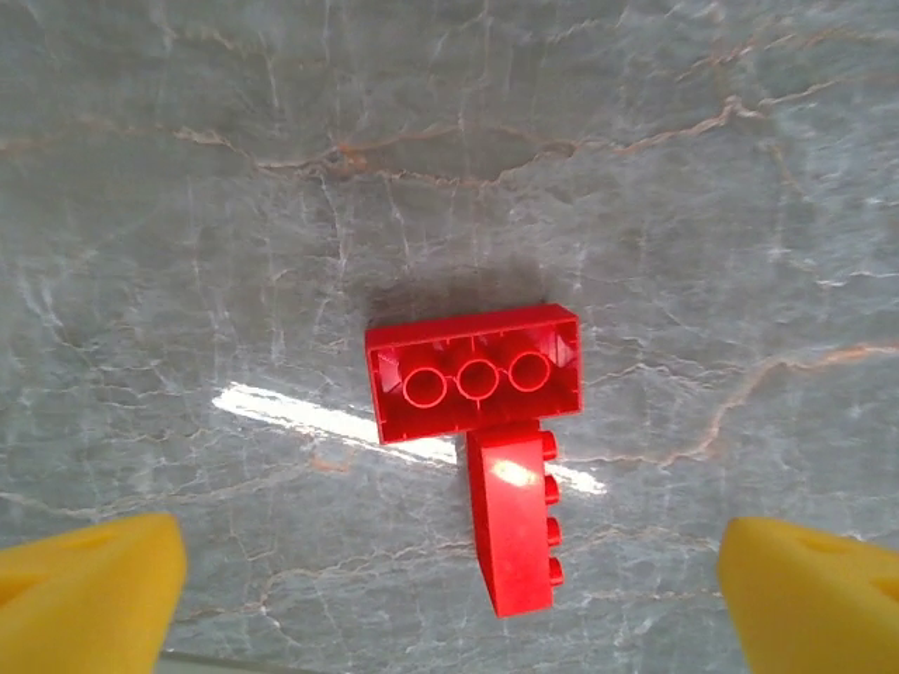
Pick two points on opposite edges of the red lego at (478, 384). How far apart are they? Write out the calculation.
True size ≈ 3.5 cm
Endpoints: (468, 316), (485, 427)
Size in the image = √((485 - 468)² + (427 - 316)²) = 112 px
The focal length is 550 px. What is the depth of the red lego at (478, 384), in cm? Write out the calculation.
Depth = focal length · true size / size in the image = 550 · 3.5 / 112 = 17.2 cm
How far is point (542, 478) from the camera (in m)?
0.168
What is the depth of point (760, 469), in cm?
21.8
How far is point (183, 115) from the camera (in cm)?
15.6
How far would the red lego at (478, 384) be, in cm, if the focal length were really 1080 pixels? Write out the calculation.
Depth = focal length · true size / size in the image = 1080 · 3.5 / 112 = 33.8 cm
